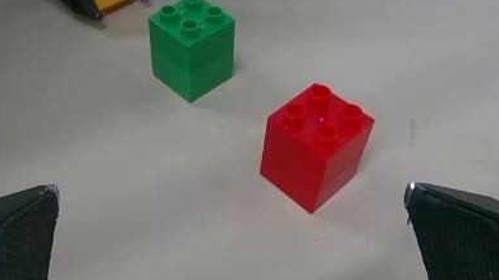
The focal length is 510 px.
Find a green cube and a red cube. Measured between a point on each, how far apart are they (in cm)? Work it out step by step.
Green cube: at (192, 31), depth ≈ 23.1 cm
Red cube: at (316, 136), depth ≈ 19.0 cm
Gap in the image plane ≈ 6.7 cm
Depth gap = 23.1 - 19.0 = 4.1 cm
Total distance = √(gap in the image plane² + depth gap²) = √(6.7² + 4.1²) = 7.9 cm
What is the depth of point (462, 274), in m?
0.082
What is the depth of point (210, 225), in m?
0.209
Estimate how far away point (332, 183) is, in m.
0.206
